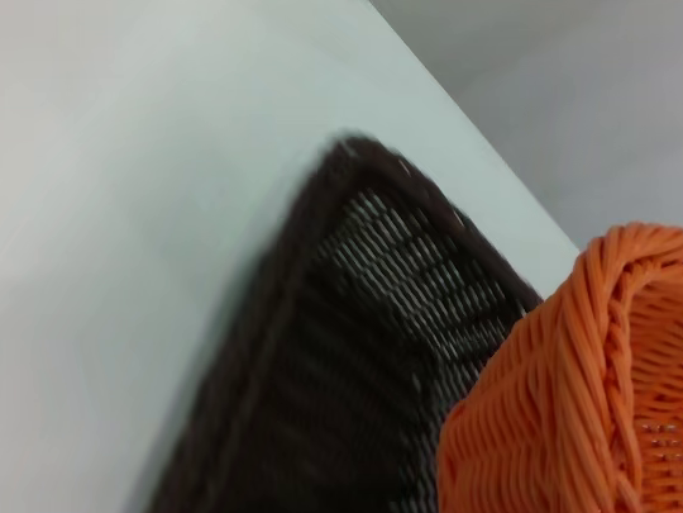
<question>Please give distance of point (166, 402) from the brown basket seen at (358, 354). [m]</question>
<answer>0.130 m</answer>
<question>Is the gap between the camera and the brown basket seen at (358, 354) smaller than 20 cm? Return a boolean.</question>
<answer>False</answer>
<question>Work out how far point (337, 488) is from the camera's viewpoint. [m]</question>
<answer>0.424 m</answer>
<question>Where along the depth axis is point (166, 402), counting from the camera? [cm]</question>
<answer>37.4 cm</answer>
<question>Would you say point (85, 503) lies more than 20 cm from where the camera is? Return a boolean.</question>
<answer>True</answer>
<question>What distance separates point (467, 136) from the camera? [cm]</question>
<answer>63.4 cm</answer>
